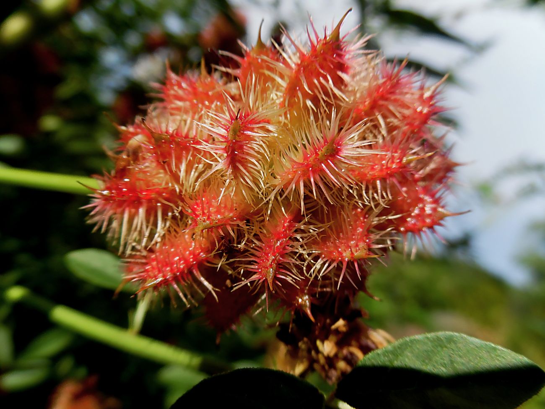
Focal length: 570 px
[INFO] the red spiny seed pod at [280, 186] measured width: 3 cm
